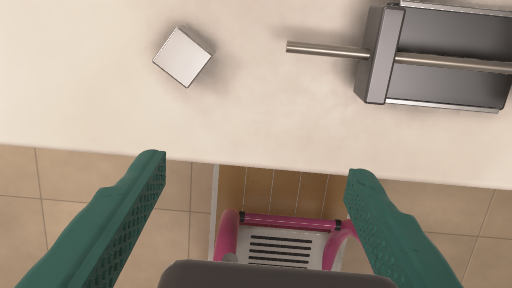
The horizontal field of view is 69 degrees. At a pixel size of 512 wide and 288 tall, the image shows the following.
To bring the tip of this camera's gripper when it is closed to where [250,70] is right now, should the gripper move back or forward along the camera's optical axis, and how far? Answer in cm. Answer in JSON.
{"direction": "forward", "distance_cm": 32.6}

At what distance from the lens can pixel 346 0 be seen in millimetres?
462

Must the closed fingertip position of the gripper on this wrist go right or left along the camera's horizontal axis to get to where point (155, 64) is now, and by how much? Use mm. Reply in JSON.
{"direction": "left", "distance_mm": 123}

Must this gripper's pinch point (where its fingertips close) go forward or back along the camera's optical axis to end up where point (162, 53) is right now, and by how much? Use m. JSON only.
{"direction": "forward", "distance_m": 0.281}

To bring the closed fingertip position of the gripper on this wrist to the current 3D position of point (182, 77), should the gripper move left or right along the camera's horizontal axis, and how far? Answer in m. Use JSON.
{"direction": "left", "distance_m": 0.091}

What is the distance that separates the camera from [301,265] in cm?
128.4

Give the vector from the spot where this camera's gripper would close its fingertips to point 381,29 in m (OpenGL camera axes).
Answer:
(0.135, 0.138, -0.233)

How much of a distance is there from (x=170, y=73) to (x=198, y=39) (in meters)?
0.06

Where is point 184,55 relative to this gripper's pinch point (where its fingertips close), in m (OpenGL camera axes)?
(-0.087, 0.121, -0.282)

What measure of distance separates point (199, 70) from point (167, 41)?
5.0 cm

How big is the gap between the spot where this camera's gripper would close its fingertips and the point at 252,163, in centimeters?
37.4

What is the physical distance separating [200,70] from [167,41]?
51 mm

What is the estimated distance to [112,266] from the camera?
10.4cm

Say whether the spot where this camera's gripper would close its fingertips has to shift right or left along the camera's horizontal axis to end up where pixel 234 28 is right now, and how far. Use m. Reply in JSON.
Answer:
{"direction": "left", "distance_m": 0.028}

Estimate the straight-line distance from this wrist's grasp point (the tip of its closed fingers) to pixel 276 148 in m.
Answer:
0.37

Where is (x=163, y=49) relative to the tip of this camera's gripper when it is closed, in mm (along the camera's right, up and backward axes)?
(-111, 128, -280)

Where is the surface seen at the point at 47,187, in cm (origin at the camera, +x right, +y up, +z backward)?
(-83.3, -17.4, -148.8)

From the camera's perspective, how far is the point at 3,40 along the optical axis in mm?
483

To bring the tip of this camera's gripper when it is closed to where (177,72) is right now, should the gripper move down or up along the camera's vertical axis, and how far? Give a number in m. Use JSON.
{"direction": "up", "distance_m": 0.102}

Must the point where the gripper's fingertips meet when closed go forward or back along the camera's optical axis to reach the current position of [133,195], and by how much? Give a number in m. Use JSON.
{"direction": "back", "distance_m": 0.043}
